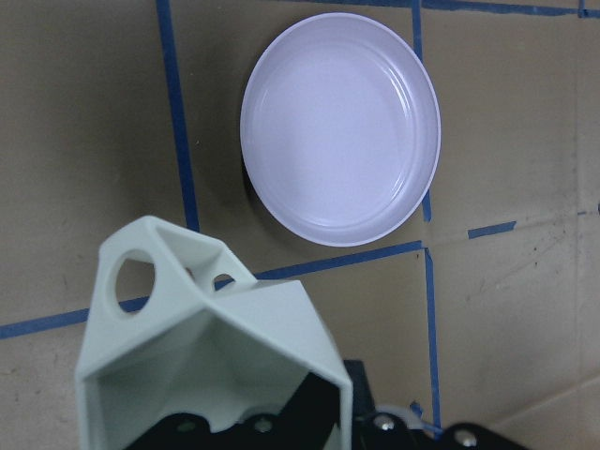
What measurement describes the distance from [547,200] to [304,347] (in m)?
0.491

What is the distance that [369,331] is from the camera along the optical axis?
0.443 metres

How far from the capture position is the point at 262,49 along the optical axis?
36.4 cm

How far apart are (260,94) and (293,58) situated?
0.045m

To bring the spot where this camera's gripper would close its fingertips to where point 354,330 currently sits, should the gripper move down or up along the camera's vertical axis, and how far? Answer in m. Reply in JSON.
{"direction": "down", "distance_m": 0.048}

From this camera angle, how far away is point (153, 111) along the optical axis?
336mm

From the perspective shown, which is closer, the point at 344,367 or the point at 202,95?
the point at 344,367

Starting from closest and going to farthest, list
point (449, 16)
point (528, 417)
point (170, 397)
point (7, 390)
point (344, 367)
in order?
1. point (344, 367)
2. point (170, 397)
3. point (7, 390)
4. point (449, 16)
5. point (528, 417)

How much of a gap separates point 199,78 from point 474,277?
1.184 ft

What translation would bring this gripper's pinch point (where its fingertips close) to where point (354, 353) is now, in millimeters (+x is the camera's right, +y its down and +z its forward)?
(39, 73, 278)

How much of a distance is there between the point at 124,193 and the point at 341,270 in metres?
0.207

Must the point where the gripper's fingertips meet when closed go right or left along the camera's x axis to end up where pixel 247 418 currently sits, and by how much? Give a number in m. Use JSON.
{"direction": "left", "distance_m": 0.027}

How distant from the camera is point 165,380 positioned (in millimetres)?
169

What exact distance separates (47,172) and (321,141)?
219 mm

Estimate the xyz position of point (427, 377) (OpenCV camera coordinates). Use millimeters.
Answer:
(137, 170, 481)

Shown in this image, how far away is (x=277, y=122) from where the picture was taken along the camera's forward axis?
371mm

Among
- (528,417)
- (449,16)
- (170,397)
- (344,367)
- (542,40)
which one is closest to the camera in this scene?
(344,367)

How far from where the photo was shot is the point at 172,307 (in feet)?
0.474

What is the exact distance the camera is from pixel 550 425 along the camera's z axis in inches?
22.76

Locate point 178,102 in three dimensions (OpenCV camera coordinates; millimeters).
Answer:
(-99, -96, 342)

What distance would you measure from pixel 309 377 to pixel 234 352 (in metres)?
0.051

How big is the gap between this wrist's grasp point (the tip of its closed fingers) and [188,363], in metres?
0.060

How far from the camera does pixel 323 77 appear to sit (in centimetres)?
38.6

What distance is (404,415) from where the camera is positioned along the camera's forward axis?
0.444m

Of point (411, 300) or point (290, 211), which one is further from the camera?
point (411, 300)

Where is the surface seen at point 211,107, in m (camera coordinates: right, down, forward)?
(-0.075, -0.095, 0.352)
